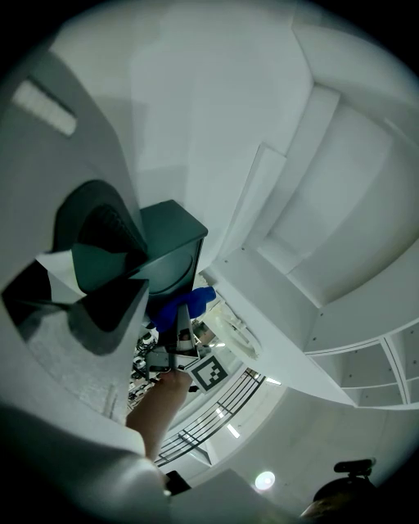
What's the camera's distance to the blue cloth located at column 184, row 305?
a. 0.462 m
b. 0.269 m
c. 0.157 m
b.
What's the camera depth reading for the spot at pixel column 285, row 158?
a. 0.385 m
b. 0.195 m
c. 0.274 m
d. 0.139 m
c.
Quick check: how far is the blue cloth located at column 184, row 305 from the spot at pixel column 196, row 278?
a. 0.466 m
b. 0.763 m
b.
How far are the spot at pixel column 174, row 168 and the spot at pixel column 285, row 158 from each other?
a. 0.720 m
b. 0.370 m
b.
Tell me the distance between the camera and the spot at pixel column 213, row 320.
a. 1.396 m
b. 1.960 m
a.
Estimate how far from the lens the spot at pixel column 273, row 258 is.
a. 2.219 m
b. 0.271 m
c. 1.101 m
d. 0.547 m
d.
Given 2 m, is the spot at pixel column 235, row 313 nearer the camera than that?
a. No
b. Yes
b.
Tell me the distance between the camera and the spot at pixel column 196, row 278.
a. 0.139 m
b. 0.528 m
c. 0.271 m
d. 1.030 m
d.
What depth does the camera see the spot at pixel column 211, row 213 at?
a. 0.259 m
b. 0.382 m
a.
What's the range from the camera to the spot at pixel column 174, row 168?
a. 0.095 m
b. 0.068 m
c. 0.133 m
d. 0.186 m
c.
